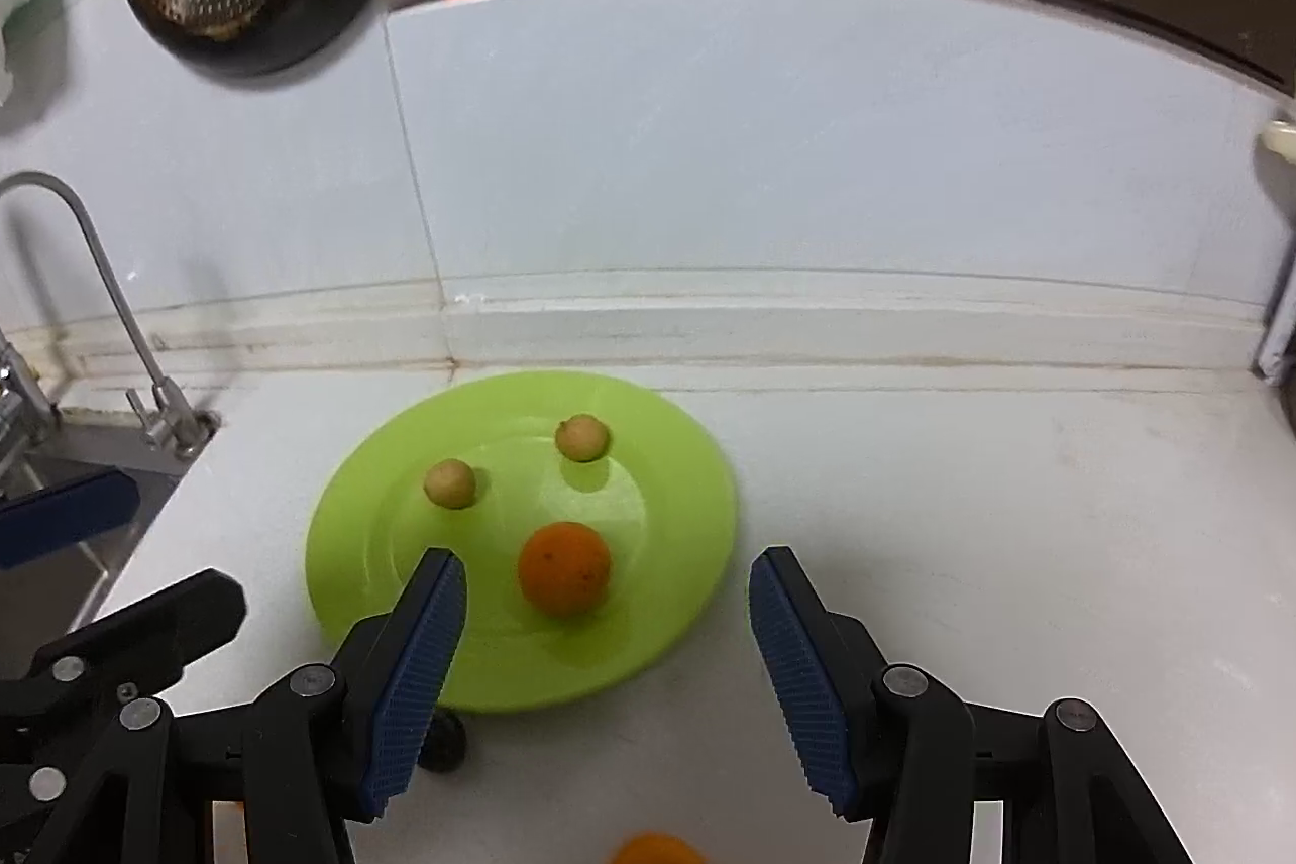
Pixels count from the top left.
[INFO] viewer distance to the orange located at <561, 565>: 10 inches
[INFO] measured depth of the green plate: 12 inches
